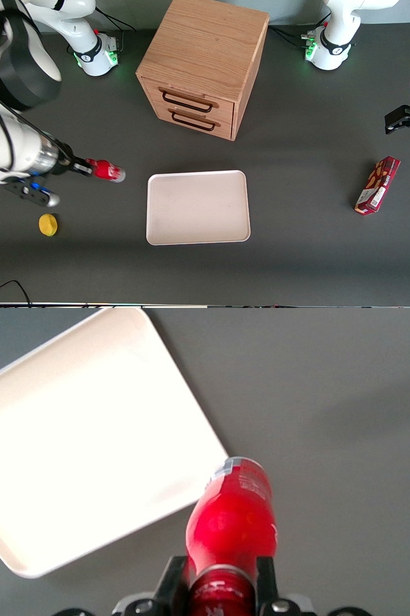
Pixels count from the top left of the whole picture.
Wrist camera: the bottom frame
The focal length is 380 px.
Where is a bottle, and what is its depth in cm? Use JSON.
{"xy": [232, 525], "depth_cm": 19.0}
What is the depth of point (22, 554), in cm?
54.4
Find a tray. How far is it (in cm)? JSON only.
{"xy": [69, 442], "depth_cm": 49.0}
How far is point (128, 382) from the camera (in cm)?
46.5
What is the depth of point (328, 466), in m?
0.494
